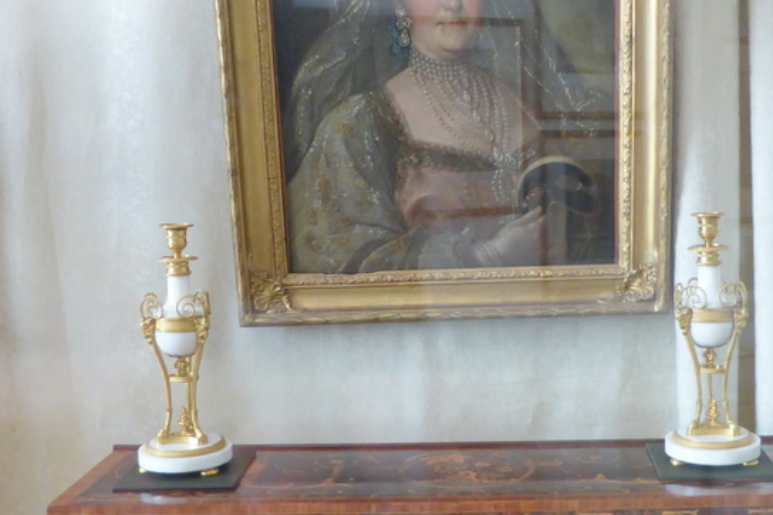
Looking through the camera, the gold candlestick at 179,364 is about 6 feet away.
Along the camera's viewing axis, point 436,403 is 6 feet out.
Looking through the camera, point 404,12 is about 6 feet away.
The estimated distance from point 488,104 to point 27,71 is 2 feet.
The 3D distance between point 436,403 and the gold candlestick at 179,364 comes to 1 foot.
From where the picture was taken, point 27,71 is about 6 feet away.
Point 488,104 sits 6 feet from the camera.
